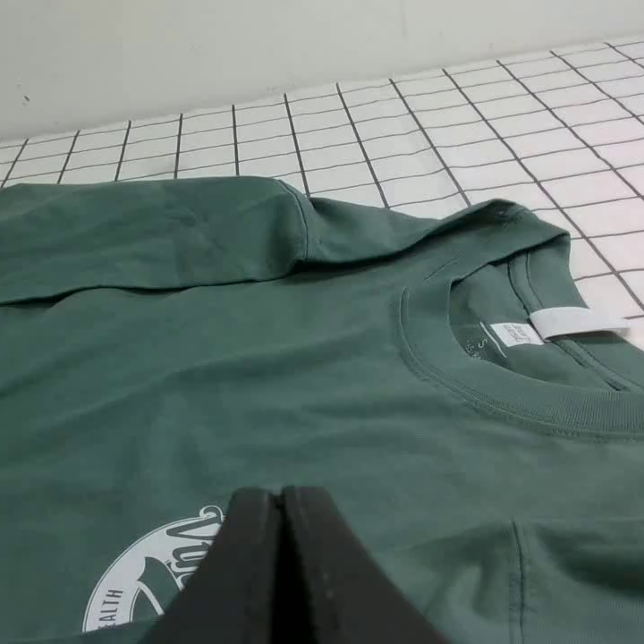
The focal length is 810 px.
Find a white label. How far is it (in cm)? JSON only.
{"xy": [561, 320], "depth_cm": 38.8}
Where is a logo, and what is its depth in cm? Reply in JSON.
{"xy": [151, 569], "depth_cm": 30.3}
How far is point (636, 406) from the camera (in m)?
0.331
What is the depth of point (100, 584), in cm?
30.2
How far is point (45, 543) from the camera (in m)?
0.323
